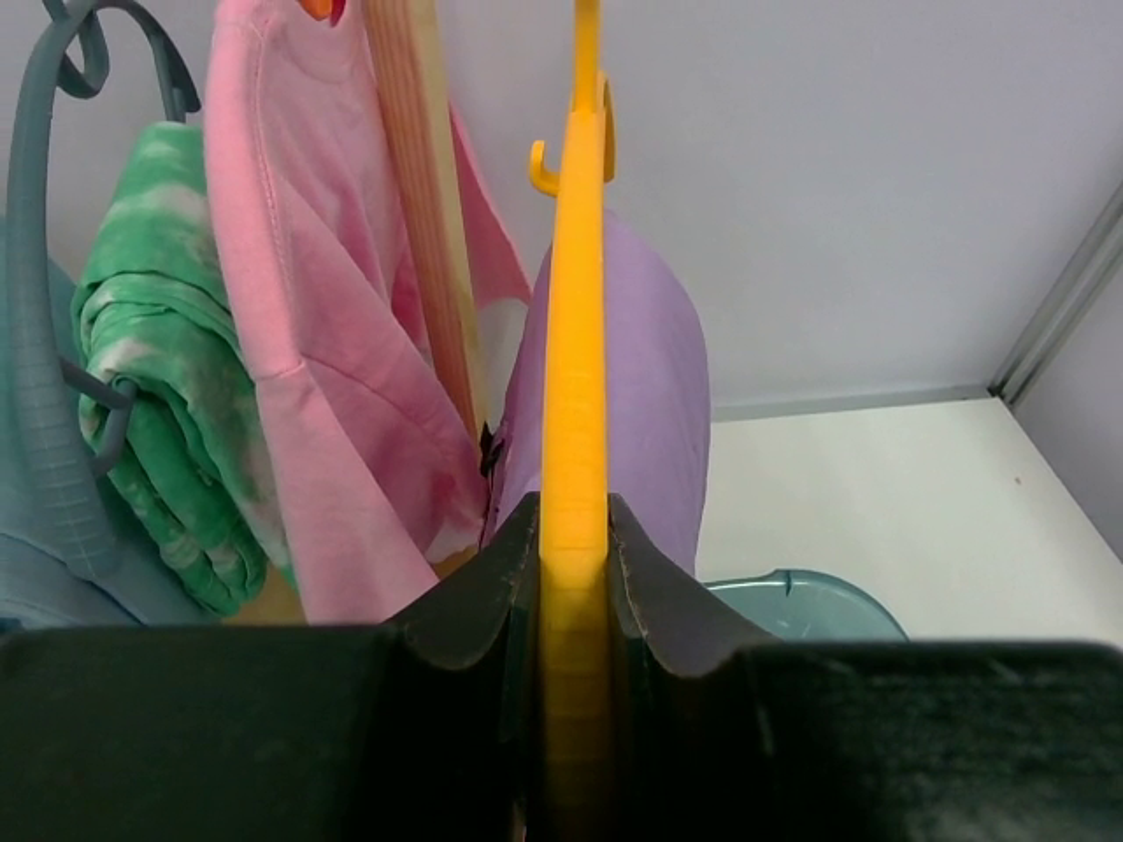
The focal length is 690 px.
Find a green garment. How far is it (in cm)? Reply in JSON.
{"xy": [153, 323], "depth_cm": 27.4}
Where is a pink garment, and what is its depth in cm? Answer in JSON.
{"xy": [344, 325], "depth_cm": 24.3}
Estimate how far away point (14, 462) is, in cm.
27.0
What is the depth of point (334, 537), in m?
0.254
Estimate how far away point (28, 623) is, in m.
0.242
